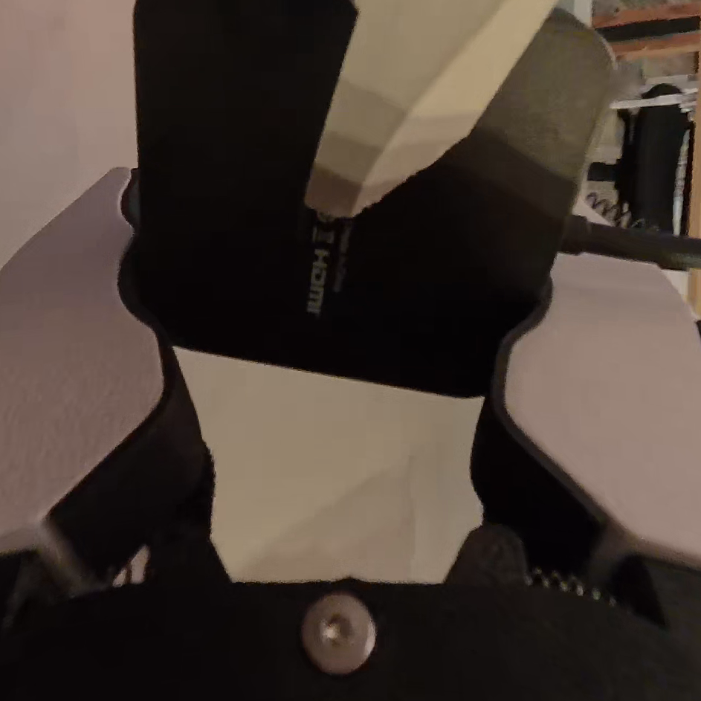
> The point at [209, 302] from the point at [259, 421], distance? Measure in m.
approx 0.214 m
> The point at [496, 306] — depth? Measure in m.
Close to 0.092 m.
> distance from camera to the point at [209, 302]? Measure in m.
The point at [209, 302] sits about 0.092 m away.
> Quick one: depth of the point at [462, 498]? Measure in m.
The camera is 0.510 m from the point at [462, 498].
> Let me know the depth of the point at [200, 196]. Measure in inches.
That's 3.2 in.
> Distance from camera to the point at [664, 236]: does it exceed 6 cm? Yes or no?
yes
